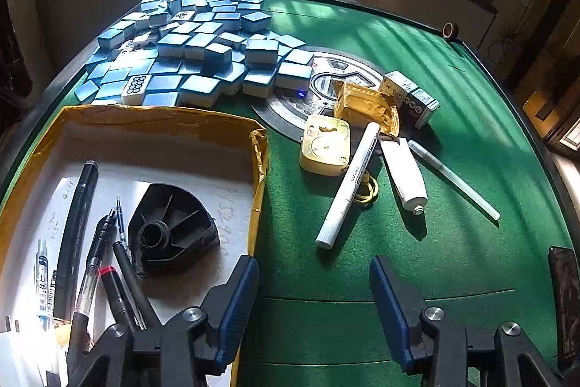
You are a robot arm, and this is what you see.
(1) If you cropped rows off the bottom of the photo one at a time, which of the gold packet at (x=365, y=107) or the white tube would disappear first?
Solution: the white tube
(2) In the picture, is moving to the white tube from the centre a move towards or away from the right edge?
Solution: towards
